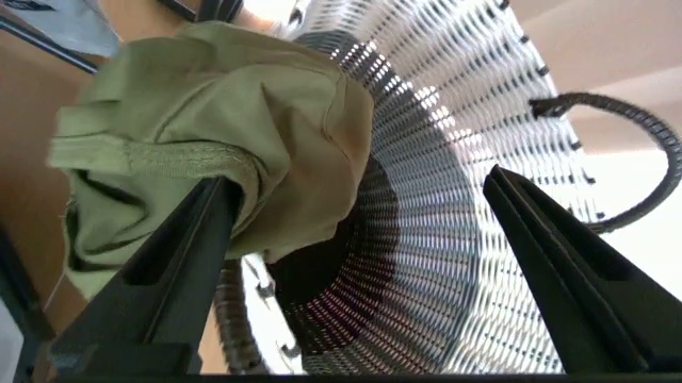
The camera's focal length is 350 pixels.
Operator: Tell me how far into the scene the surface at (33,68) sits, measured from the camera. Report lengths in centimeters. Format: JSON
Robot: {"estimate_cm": 50.5}
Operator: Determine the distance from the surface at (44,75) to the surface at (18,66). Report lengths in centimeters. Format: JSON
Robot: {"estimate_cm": 2.9}
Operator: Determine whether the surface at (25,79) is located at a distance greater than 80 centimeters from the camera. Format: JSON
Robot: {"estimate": false}
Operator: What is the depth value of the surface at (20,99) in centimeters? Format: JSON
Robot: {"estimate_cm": 50.2}
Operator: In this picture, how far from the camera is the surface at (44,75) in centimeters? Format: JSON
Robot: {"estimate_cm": 51.2}
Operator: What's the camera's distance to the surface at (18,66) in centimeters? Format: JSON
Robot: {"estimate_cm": 49.7}
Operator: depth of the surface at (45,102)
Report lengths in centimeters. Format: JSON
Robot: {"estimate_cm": 51.1}
